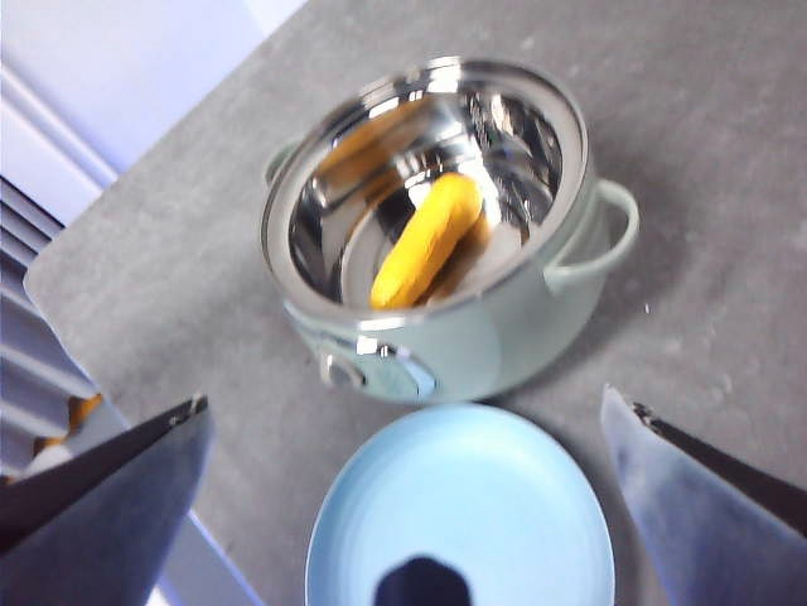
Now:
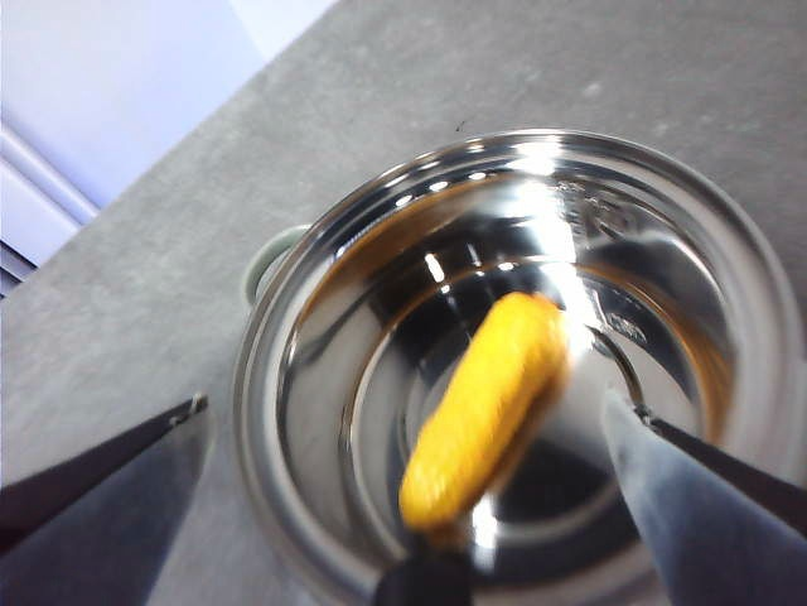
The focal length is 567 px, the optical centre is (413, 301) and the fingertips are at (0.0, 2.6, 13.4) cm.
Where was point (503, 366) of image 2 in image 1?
[435, 216]
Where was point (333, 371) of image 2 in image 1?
[329, 232]
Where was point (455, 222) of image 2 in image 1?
[411, 132]
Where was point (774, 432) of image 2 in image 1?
[568, 217]
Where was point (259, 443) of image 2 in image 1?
[278, 255]
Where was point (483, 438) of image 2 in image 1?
[422, 259]
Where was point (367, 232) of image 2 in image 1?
[352, 132]
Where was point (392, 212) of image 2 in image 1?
[367, 118]
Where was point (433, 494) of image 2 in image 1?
[389, 292]
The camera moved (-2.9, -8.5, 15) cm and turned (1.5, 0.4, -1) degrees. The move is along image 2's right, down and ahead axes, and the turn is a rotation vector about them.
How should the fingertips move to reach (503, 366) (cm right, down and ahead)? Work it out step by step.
Same point in image 1: (435, 216)
Lens distortion: small
Without the rotation = (435, 216) rotated by (-1.5, -0.4, 1) degrees = (432, 232)
Shift in y = 232 − 366 = -134 px
Pixels from centre = 232 − 301 = -69 px
Depth = (focal length × move down − pixels from centre × move ahead) / shift = (567 × (-8.5) − (-69) × 15) / (-134) = (-4819.5 − (-1035)) / (-134) = -3784.5 / (-134) = 28.2 cm
Right of the camera = (x − centre x) × depth / focal length = (503 − 413) × 28.2 / 567 = 4.5 cm
Down from the camera = (y − centre y) × depth / focal length = (366 − 301) × 28.2 / 567 = 3.2 cm
Offset = (right, down, depth) − fingertips = (4.5, 3.2, 28.2) − (0.0, 2.6, 13.4) = (4.5, 0.6, 14.8) cm
Between the fingers? no
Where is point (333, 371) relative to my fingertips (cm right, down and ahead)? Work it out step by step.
Same point in image 1: (329, 232)
Lens distortion: small
Without the rotation = (329, 232) rotated by (-1.5, -0.4, 1) degrees = (326, 245)
Shift in y = 245 − 371 = -126 px
Pixels from centre = 245 − 301 = -56 px
Depth = (focal length × move down − pixels from centre × move ahead) / shift = (567 × (-8.5) − (-56) × 15) / (-126) = (-4819.5 − (-840)) / (-126) = -3979.5 / (-126) = 31.6 cm
Right of the camera = (x − centre x) × depth / focal length = (333 − 413) × 31.6 / 567 = -4.5 cm
Down from the camera = (y − centre y) × depth / focal length = (371 − 301) × 31.6 / 567 = 3.9 cm
Offset = (right, down, depth) − fingertips = (-4.5, 3.9, 31.6) − (0.0, 2.6, 13.4) = (-4.5, 1.3, 18.2) cm
Between the fingers? no
